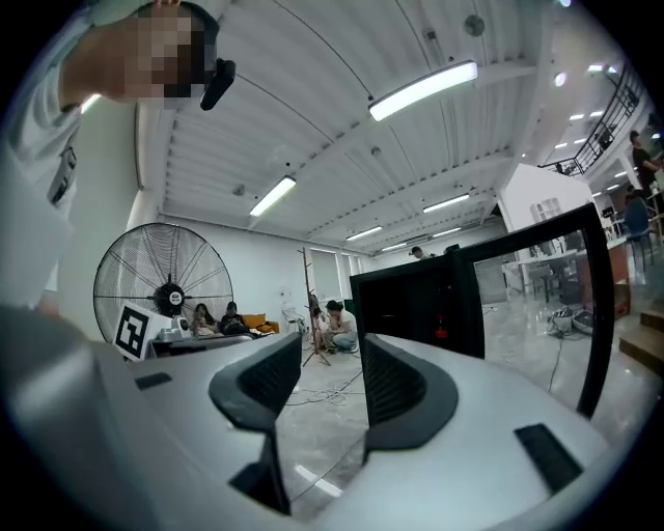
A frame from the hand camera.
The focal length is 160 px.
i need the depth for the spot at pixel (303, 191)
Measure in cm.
287.8 cm
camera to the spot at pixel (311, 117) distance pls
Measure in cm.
146.8 cm
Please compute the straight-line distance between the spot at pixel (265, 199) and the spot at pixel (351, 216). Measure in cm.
234.3 cm
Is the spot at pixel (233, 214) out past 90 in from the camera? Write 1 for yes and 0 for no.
1
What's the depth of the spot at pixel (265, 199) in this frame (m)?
2.336 m
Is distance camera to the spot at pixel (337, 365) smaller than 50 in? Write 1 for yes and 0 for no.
0
